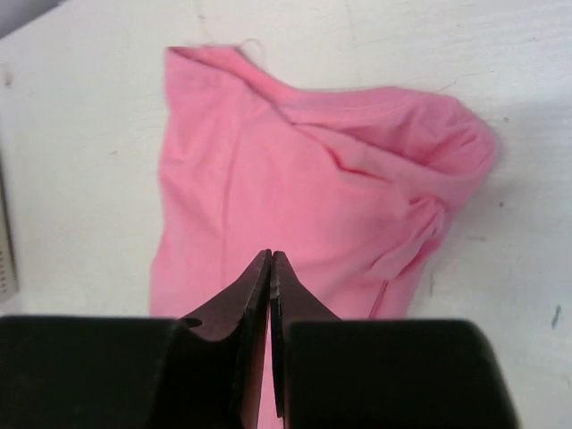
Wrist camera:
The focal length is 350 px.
Camera distance of the surface at (x=510, y=87) in cm?
Approx. 18.7 cm.
What's the distance to the surface at (x=156, y=276) from the camera position in cm?
Approx. 37.6 cm.
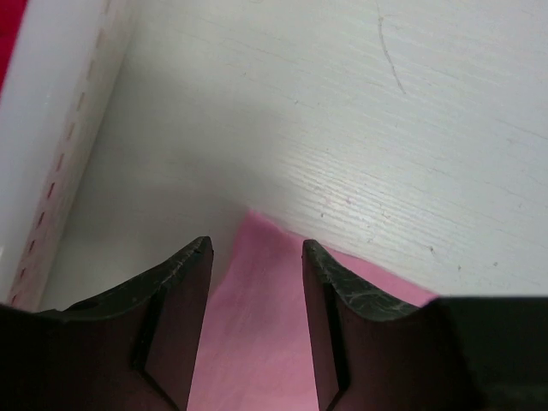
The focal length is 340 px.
Camera distance of the surface at (x=89, y=167) in cm?
Approx. 17.4 cm.
What's the distance to the surface at (x=389, y=48) from the camera position in cm?
Approx. 16.9 cm.
